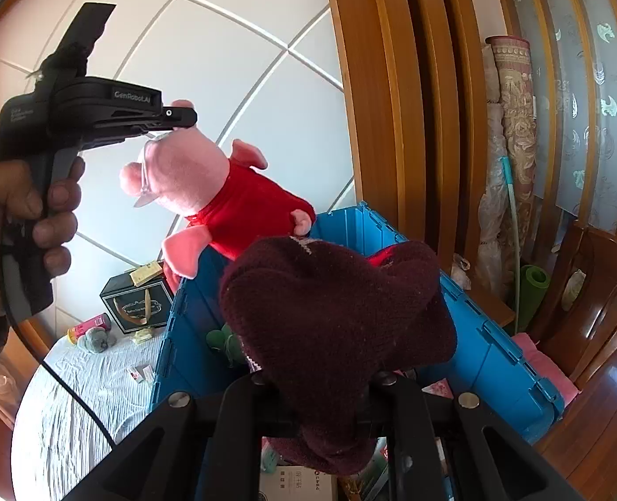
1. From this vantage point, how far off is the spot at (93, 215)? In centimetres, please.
around 71.5 cm
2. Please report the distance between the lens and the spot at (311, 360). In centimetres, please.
around 7.6 cm
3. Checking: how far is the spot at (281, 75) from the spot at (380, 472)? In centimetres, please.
around 91.0 cm
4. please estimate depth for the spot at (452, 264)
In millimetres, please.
around 965 mm
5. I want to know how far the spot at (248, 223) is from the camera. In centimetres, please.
around 25.0 cm
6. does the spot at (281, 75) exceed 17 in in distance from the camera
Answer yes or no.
yes
